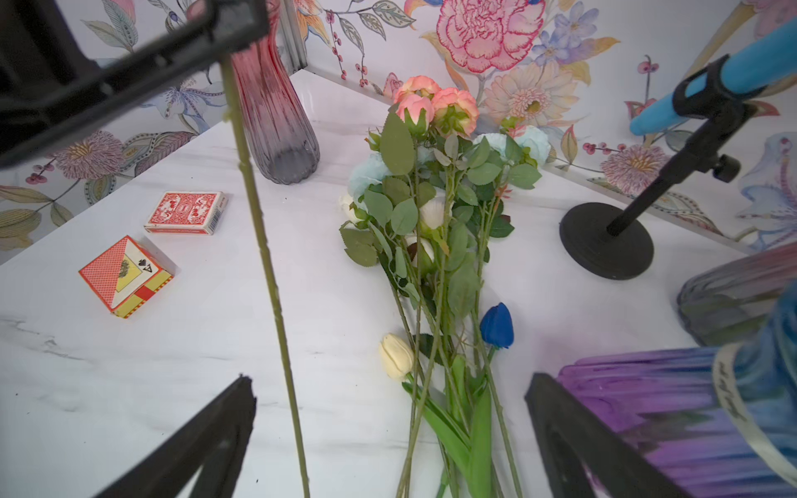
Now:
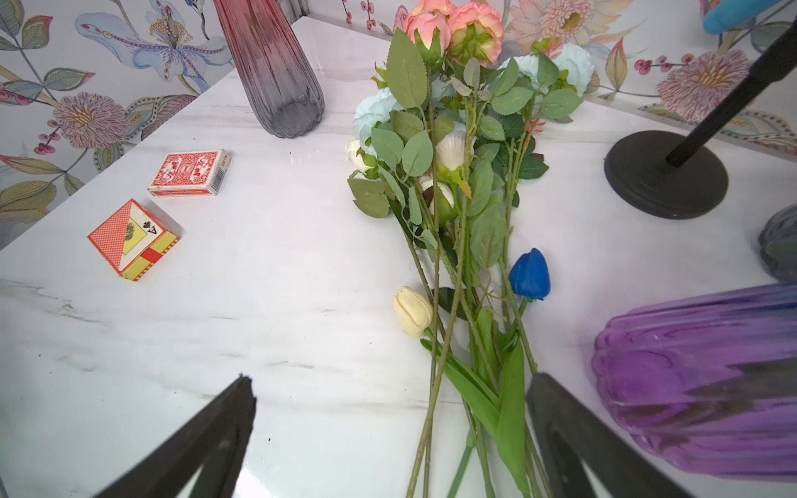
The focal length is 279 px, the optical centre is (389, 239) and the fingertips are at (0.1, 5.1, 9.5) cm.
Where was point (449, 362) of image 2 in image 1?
[427, 404]
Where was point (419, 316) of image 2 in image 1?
[401, 362]
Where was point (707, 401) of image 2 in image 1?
[632, 441]
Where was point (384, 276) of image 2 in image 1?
[370, 321]
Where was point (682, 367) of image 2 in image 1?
[620, 413]
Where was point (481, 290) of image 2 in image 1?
[456, 338]
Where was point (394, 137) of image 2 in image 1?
[385, 200]
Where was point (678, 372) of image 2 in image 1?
[616, 416]
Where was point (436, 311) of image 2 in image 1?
[416, 357]
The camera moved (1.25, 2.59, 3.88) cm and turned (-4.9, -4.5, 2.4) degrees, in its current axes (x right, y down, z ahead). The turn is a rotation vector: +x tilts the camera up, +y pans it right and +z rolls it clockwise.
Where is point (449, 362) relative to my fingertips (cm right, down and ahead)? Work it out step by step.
In image 1: (427, 404)
Lens distortion: small, but non-square pixels can throw off triangulation
Depth ≈ 23.9 cm
Right of the camera ≈ 5.2 cm
Down from the camera ≈ 9.9 cm
From the fingertips = (right, down, depth) - fingertips = (5.2, 9.9, 23.9) - (0.1, 5.1, 9.5) = (5.1, 4.8, 14.4) cm
Between the fingers? no
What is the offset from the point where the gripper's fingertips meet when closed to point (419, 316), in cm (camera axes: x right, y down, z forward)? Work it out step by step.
In image 1: (401, 362)
Lens distortion: small, but non-square pixels can throw off triangulation
Depth ≈ 24.9 cm
Right of the camera ≈ 2.7 cm
Down from the camera ≈ 6.5 cm
From the fingertips = (right, down, depth) - fingertips = (2.7, 6.5, 24.9) - (0.1, 5.1, 9.5) = (2.6, 1.4, 15.4) cm
Between the fingers? no
